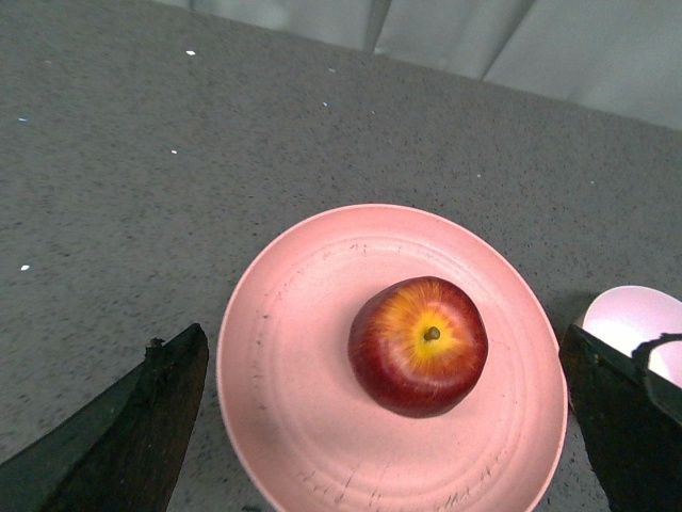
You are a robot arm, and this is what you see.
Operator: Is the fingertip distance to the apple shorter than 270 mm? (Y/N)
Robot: Y
